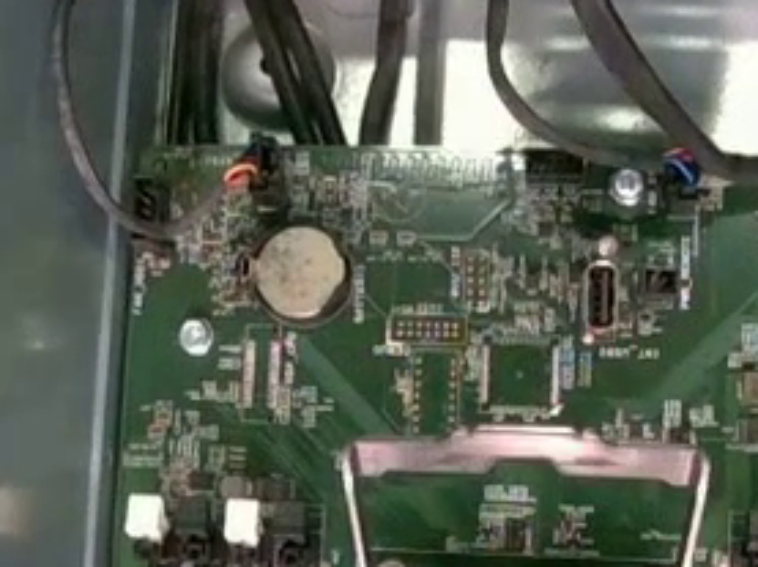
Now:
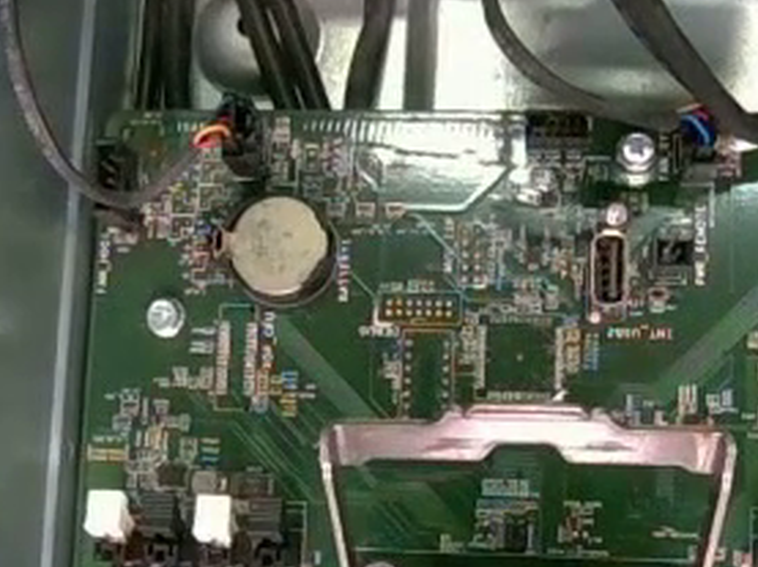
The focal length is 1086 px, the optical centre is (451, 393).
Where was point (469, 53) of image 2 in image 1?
[474, 90]
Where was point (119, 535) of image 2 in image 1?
[156, 536]
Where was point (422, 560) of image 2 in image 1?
[430, 558]
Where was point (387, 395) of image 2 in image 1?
[398, 409]
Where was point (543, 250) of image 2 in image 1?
[541, 277]
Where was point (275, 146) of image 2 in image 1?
[295, 179]
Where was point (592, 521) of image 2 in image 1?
[584, 524]
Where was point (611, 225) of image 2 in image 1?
[603, 256]
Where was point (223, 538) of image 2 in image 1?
[250, 539]
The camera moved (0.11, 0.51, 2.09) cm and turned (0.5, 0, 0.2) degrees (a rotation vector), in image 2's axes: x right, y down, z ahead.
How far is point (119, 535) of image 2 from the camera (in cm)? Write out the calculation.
Match in image 1: (156, 536)
Lens distortion: small
With the camera's turn undone = (156, 536) rotated by (-0.5, 0, -0.2) degrees = (156, 547)
Shift in x = 156 - 119 = 37 px
Pixels from centre = 156 - 451 = -295 px
Depth = (focal length * move right - pixels from centre * move ahead) / shift = (1086 * 0.11 - (-295) * 2.09) / 37 = (119.46 - (-616.55)) / 37 = 736.01 / 37 = 19.9 cm
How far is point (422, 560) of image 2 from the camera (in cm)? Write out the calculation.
Match in image 1: (430, 558)
Lens distortion: small
With the camera's turn undone = (430, 558) rotated by (-0.5, 0, -0.2) degrees = (431, 568)
Shift in x = 431 - 422 = 9 px, too small to triangulate
Estimated depth: about 21.2 cm
